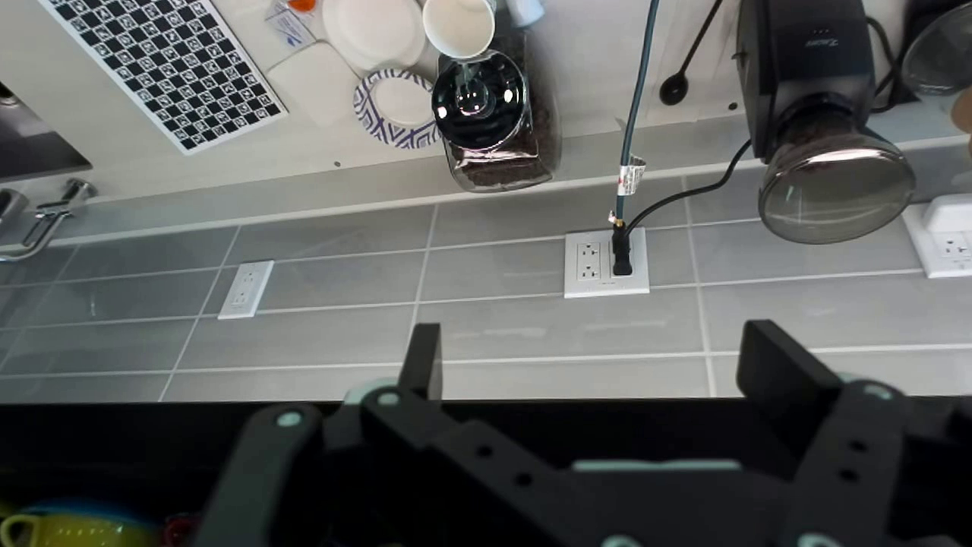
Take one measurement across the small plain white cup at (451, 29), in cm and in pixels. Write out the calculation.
Real size ≈ 8.8 cm
Edge pixels: (424, 29), (494, 29)
Apparent size = 494 - 424 = 70 px
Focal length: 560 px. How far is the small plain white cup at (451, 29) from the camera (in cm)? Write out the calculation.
Distance = focal length * real size / apparent size = 560 * 8.8 / 70 = 70.4 cm
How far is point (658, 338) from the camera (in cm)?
71.4
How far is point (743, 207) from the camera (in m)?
0.80
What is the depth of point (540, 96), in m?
0.77
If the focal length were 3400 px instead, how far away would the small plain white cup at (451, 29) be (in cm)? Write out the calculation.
Distance = focal length * real size / apparent size = 3400 * 8.8 / 70 = 427.4 cm
